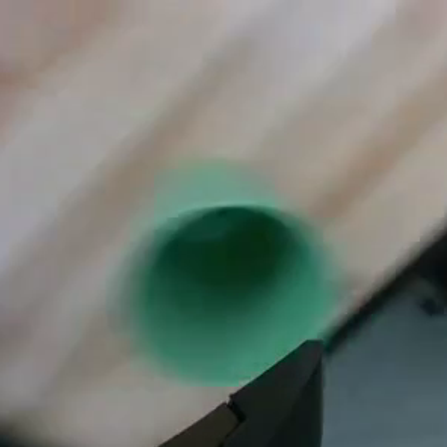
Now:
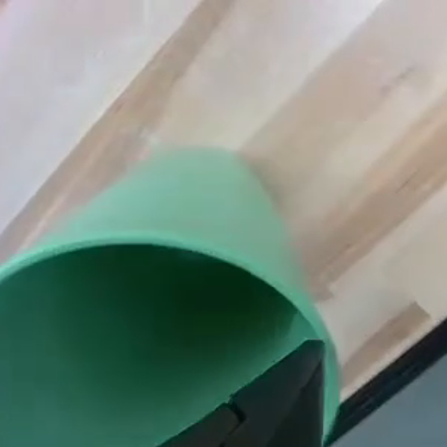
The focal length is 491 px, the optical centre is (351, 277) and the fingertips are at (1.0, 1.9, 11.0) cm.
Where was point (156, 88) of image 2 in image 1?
[177, 115]
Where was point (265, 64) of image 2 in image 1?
[257, 100]
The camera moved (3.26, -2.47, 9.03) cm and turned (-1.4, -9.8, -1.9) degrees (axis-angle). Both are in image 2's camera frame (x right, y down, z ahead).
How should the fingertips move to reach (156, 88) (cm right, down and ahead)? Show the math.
Match in image 1: (177, 115)
Lens distortion: small
Without the rotation = (177, 115) rotated by (1.4, 9.8, 1.9) degrees = (271, 105)
Parallax in x = 271 - 156 = 115 px
Pixels from centre = 271 - 351 = -80 px
Depth = (focal length · move right - pixels from centre · move ahead) / parallax = (491 · 3.26 - (-80) · 9.03) / 115 = (1600.66 - (-722.4)) / 115 = 2323.06 / 115 = 20.2 cm
Right of the camera = (x - centre x) · depth / focal length = (156 - 351) · 20.2 / 491 = -8.0 cm
Down from the camera = (y - centre y) · depth / focal length = (88 - 277) · 20.2 / 491 = -7.8 cm
Offset = (right, down, depth) - fingertips = (-8.0, -7.8, 20.2) - (1.0, 1.9, 11.0) = (-9.0, -9.7, 9.2) cm
Is that point where the fingertips would close? no
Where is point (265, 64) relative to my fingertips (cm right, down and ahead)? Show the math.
Match in image 1: (257, 100)
Lens distortion: small
Without the rotation = (257, 100) rotated by (1.4, 9.8, 1.9) degrees = (348, 88)
Parallax in x = 348 - 265 = 83 px
Pixels from centre = 348 - 351 = -3 px
Depth = (focal length · move right - pixels from centre · move ahead) / parallax = (491 · 3.26 - (-3) · 9.03) / 83 = (1600.66 - (-27.09)) / 83 = 1627.75 / 83 = 19.6 cm
Right of the camera = (x - centre x) · depth / focal length = (265 - 351) · 19.6 / 491 = -3.4 cm
Down from the camera = (y - centre y) · depth / focal length = (64 - 277) · 19.6 / 491 = -8.5 cm
Offset = (right, down, depth) - fingertips = (-3.4, -8.5, 19.6) - (1.0, 1.9, 11.0) = (-4.4, -10.4, 8.6) cm
Is that point where the fingertips would close? no
